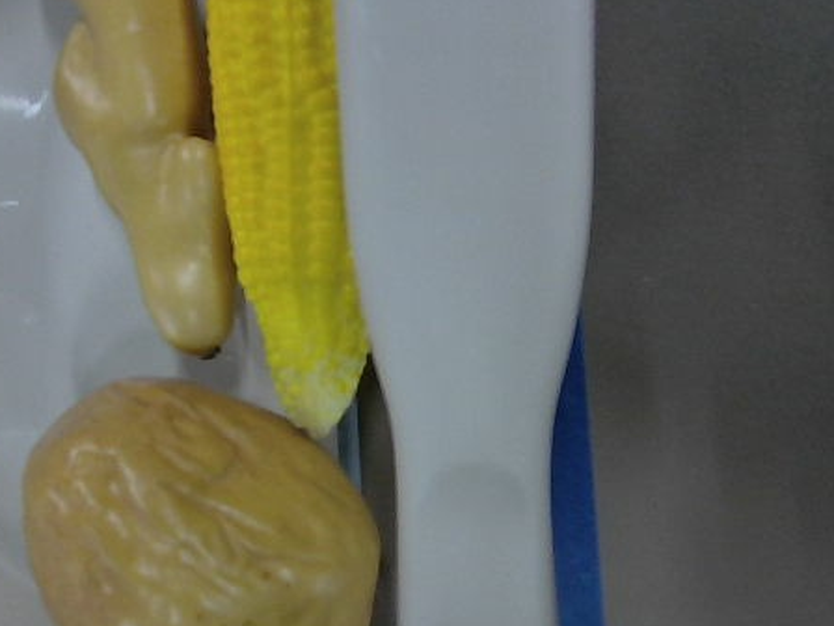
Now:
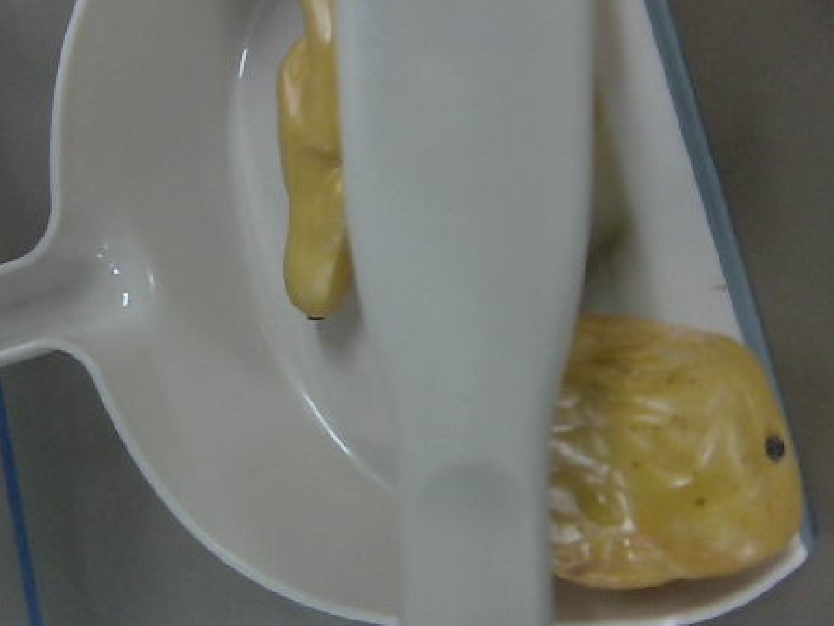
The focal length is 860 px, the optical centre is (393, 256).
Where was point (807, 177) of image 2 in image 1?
hidden
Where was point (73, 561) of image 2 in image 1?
out of view
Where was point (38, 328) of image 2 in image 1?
out of view
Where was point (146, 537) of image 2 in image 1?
out of view
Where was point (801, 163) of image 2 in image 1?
hidden
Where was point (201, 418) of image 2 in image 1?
out of view
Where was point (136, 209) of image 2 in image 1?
out of view
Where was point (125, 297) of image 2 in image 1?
out of view
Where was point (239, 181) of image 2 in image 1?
out of view
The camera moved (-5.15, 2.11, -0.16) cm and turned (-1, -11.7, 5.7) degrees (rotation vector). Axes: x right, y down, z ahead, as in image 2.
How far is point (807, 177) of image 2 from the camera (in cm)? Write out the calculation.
Same point in image 1: hidden, so can't triangulate
Depth: about 19.9 cm
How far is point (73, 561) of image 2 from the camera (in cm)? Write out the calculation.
Same point in image 1: out of view, so can't triangulate
Depth: about 37.6 cm
